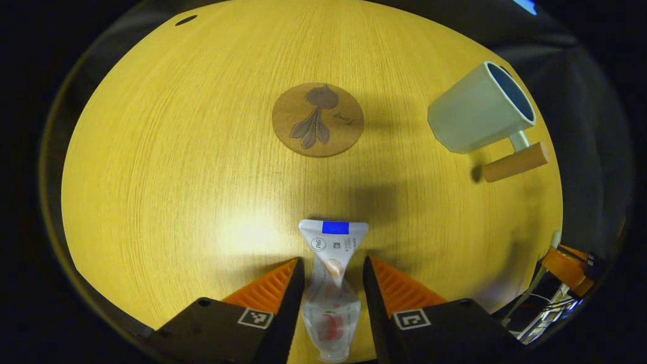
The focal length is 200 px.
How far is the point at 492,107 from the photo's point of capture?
0.106 metres

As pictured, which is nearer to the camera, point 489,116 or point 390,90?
point 489,116

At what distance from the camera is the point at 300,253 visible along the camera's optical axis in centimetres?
15.0

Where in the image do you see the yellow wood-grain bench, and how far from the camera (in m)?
(187, 159), 0.150 m

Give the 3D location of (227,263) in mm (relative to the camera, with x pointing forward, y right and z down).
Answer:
(139, -81, 76)

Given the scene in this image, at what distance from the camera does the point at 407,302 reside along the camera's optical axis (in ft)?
0.258

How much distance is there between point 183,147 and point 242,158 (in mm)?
65

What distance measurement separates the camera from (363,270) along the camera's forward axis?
14.5cm

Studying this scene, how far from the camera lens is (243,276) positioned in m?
0.138

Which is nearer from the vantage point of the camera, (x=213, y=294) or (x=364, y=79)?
(x=213, y=294)

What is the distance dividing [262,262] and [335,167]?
0.358 ft

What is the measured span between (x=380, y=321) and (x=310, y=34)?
339 mm

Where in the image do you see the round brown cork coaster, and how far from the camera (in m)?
(318, 119), 0.174 m

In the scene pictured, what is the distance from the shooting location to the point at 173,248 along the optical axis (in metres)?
0.132

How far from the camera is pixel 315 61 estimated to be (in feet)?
0.630

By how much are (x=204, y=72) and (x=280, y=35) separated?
4.60 inches

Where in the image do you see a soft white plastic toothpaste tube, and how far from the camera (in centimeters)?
(330, 290), 12.2 centimeters

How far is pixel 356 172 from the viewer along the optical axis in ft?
0.560

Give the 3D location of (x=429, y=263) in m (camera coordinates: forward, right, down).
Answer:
(0.160, 0.102, 0.092)

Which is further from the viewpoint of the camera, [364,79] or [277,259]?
[364,79]
